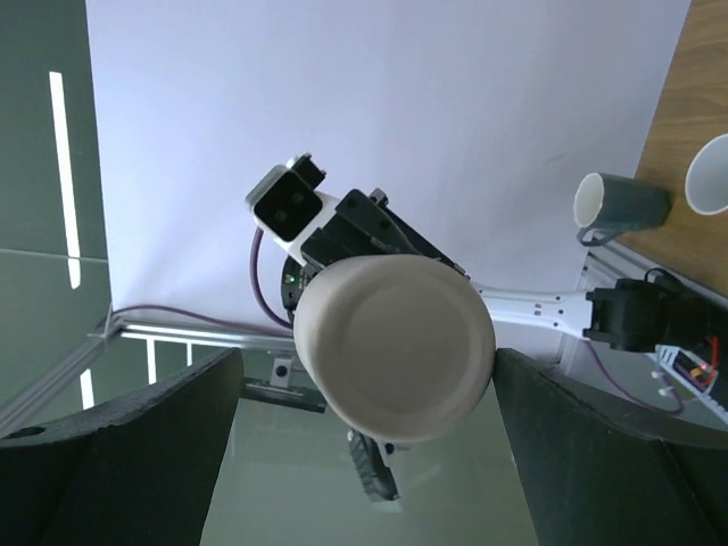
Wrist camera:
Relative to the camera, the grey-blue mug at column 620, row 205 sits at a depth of 62.9 cm.
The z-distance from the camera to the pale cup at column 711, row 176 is 46.7 cm.
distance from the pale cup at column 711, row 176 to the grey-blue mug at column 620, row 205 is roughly 16.2 cm
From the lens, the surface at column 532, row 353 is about 92.7 cm away.
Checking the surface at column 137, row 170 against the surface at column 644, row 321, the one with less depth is the surface at column 644, row 321.
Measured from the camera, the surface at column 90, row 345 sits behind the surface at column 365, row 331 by 59.5 cm.
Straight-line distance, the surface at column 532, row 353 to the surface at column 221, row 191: 69.8 cm.
